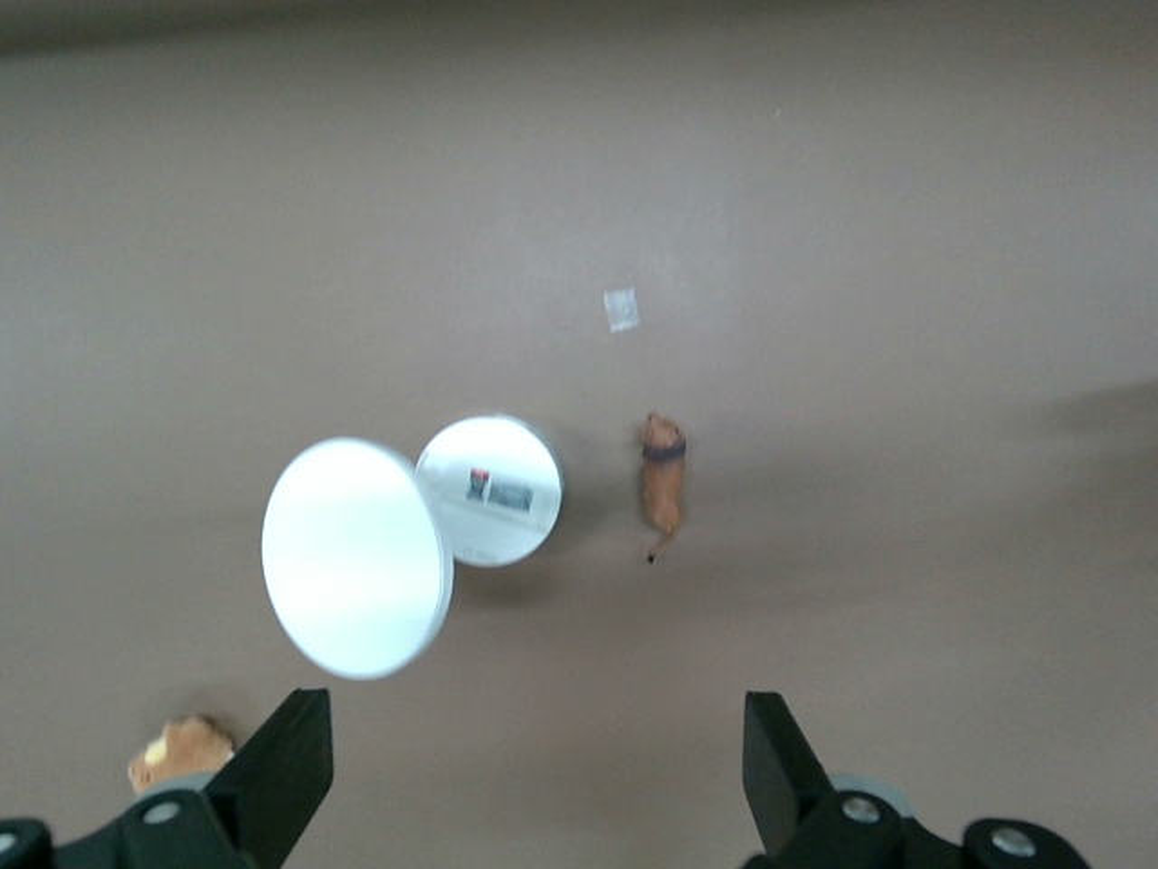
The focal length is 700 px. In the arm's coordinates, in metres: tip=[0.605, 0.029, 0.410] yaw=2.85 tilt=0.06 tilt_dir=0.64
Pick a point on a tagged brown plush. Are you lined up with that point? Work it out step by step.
Tagged brown plush: pixel (664, 444)
Where the gripper would land: (591, 446)
Offset right in the picture ≈ 0.055 m
Offset up in the picture ≈ 0.012 m
Picture right, in the arm's axes = (cos(yaw), sin(yaw)) = (cos(2.85), sin(2.85)) = (-0.958, 0.287)
Picture up, in the arm's axes = (-sin(yaw), cos(yaw)) = (-0.287, -0.958)
Move = offset right × picture right + offset up × picture up = 0.055 × (-0.958, 0.287) + 0.012 × (-0.287, -0.958) = (-0.056, 0.004) m
Target = tip + move = (0.605, 0.029) + (-0.056, 0.004) = (0.549, 0.033) m
Distance to move = √((-0.056)² + 0.004²) = 0.056 m
Lined up (within 0.02 m)? 0.056 ≥ 0.02, so no
